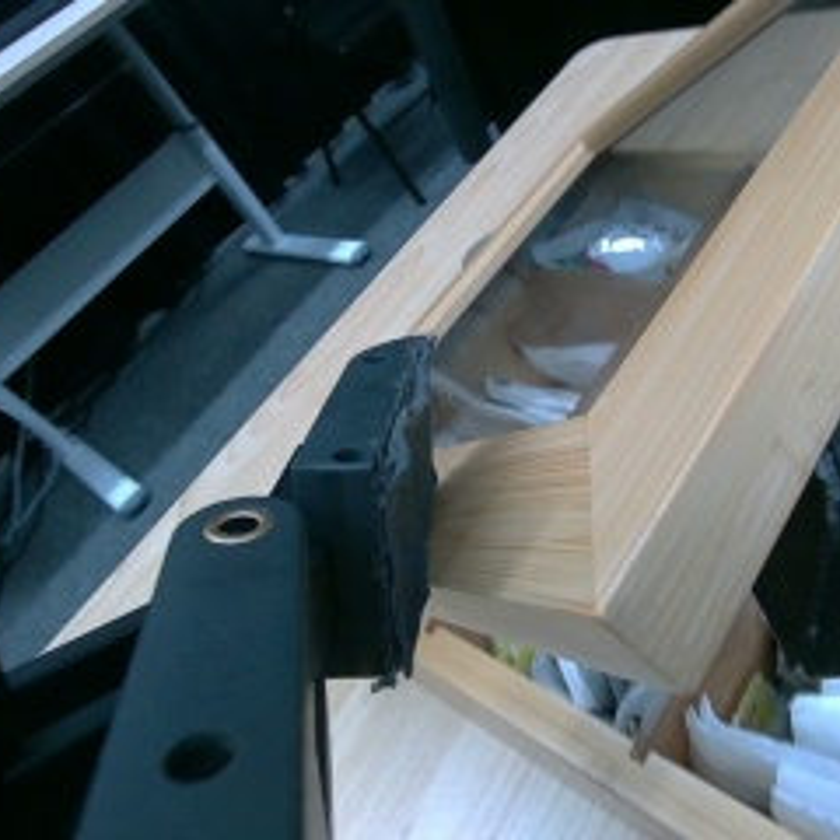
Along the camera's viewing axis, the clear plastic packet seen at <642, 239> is 318 millimetres out.
